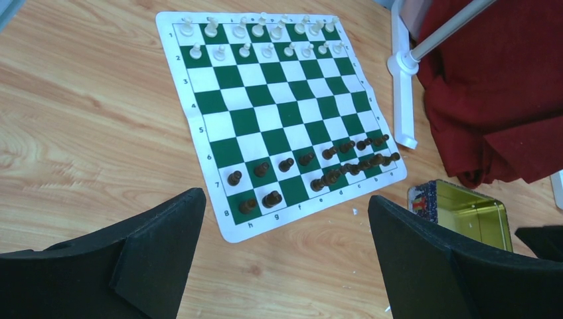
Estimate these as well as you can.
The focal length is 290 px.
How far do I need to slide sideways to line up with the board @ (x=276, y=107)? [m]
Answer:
0.019 m to the left, more or less.
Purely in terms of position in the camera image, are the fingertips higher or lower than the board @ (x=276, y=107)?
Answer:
The fingertips are lower in the camera image.
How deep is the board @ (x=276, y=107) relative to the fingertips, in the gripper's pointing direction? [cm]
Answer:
Looks like 25.4 cm.
